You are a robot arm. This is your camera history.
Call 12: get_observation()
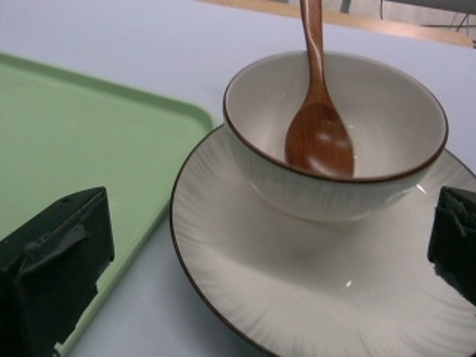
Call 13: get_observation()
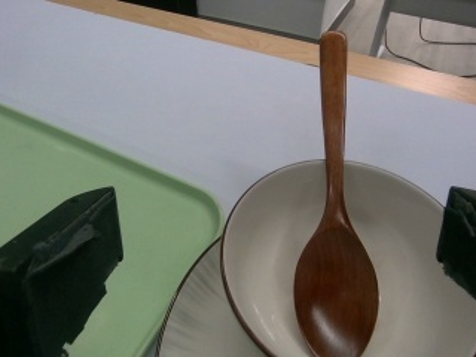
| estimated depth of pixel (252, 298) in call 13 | 17 cm. |
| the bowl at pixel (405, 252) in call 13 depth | 18 cm. |
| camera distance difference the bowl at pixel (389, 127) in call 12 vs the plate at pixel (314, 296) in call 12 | 3 cm. |
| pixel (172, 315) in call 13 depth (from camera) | 17 cm. |
